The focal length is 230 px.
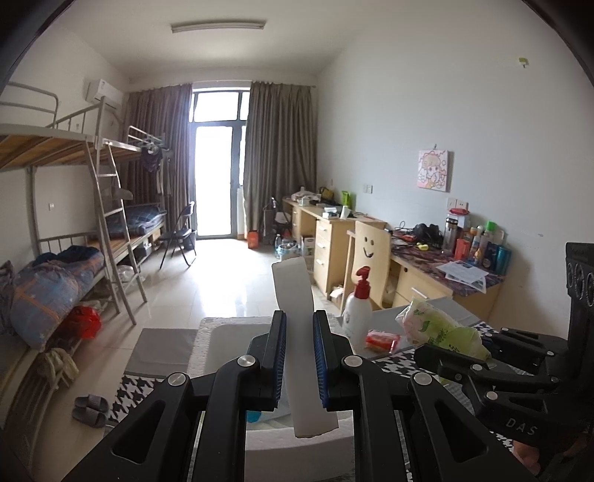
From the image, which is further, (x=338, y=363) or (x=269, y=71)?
(x=269, y=71)

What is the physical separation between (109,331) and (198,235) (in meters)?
2.58

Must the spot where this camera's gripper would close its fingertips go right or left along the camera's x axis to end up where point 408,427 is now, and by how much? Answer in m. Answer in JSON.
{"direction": "right", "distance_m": 0.036}

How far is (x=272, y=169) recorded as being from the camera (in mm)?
3493

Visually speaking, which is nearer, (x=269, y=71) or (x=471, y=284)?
(x=471, y=284)

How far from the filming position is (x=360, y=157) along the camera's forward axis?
91.00 inches

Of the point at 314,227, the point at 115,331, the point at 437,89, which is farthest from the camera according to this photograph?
the point at 314,227

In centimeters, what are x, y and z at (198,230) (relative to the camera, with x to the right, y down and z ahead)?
(-172.2, -47.6, 364.8)

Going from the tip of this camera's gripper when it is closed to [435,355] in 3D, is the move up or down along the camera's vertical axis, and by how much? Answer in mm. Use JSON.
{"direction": "down", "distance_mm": 30}

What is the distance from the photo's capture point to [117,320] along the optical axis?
1431 millimetres

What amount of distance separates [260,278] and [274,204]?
48.64 inches

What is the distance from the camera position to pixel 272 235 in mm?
3355

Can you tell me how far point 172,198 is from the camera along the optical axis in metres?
3.14

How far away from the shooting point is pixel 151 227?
2620 millimetres

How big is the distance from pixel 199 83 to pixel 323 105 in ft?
6.95

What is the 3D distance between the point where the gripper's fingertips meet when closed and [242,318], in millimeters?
167

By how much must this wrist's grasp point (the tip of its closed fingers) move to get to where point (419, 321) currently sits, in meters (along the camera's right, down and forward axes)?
(0.088, 0.011, 0.015)

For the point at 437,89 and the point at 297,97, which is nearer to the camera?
the point at 437,89

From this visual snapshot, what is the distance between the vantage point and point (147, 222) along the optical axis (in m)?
2.52

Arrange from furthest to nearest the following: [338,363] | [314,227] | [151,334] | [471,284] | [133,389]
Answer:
[314,227]
[471,284]
[151,334]
[133,389]
[338,363]

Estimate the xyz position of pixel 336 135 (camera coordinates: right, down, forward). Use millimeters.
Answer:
(523, -1699, 2817)

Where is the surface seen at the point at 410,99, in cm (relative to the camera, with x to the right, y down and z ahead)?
(93.3, -133.8, 140.4)

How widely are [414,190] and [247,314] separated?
5.584ft

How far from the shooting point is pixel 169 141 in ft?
9.32

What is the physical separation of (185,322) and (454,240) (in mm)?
1993

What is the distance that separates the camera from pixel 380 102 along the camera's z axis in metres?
1.79

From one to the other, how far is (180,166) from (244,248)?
1.69 m
